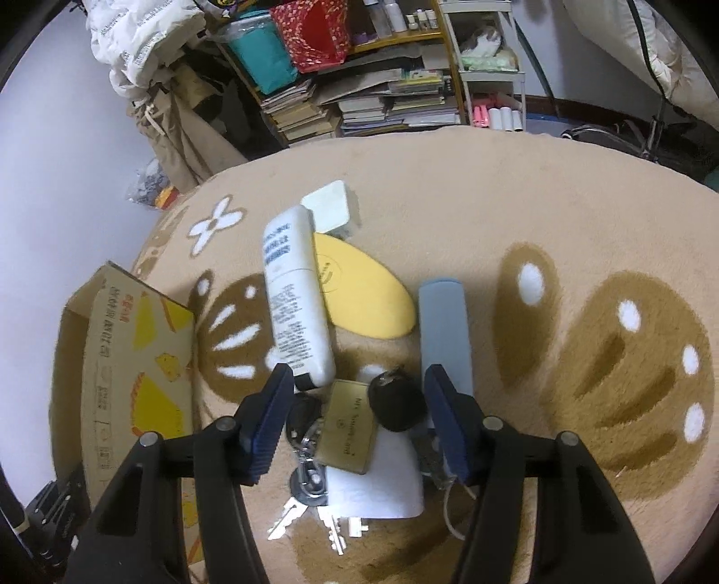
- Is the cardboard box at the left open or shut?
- The cardboard box is open.
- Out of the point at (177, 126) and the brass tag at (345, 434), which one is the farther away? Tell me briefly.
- The point at (177, 126) is further away.
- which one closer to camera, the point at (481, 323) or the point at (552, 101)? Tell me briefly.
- The point at (481, 323) is nearer.
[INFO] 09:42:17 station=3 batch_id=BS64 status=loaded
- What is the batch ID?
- BS64
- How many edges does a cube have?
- A cube has twelve edges.
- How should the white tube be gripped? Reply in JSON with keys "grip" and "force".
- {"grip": "across the middle of its body", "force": "gentle, so it isn't squeezed out"}
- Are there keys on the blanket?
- Yes, there are.
